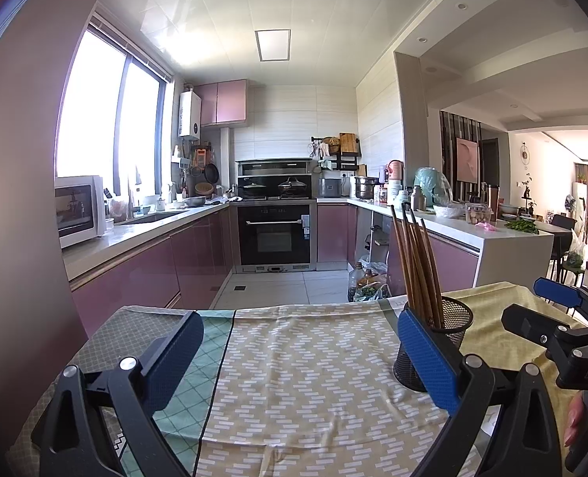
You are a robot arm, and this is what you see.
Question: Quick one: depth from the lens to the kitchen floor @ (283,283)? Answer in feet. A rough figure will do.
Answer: 8 ft.

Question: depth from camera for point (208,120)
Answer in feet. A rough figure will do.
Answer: 8 ft.

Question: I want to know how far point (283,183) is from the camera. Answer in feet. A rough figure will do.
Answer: 8 ft.

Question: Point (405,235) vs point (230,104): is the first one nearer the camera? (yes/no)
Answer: Yes.

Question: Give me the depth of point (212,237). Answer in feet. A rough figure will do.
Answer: 6 ft.

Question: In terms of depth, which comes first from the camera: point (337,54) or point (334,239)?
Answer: Point (337,54).

